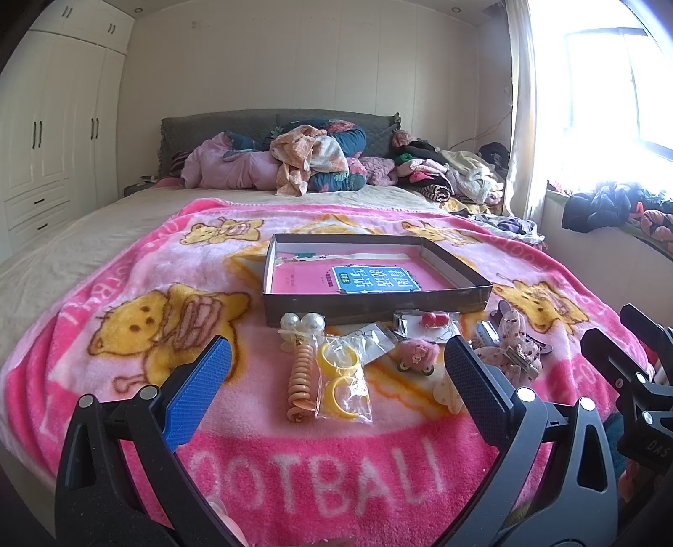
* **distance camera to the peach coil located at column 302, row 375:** 200 mm
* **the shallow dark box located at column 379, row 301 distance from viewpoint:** 280 mm
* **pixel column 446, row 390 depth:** 200 mm
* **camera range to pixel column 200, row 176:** 1422 mm
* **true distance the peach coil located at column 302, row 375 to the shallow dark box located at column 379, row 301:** 122 mm
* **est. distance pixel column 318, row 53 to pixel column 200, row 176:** 1627 mm
